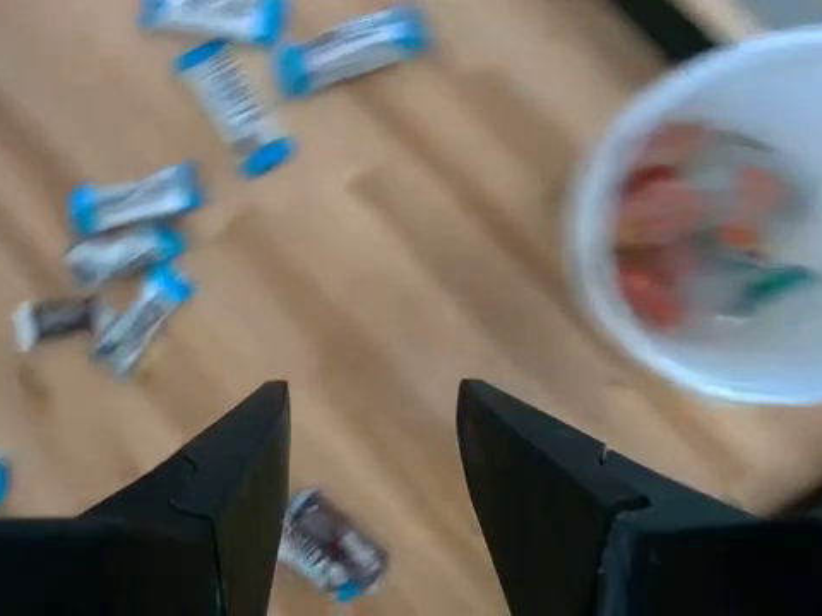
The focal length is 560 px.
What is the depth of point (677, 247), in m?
0.301
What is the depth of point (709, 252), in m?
0.294
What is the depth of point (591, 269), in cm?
25.4
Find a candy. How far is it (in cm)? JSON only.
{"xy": [209, 71], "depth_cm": 37.0}
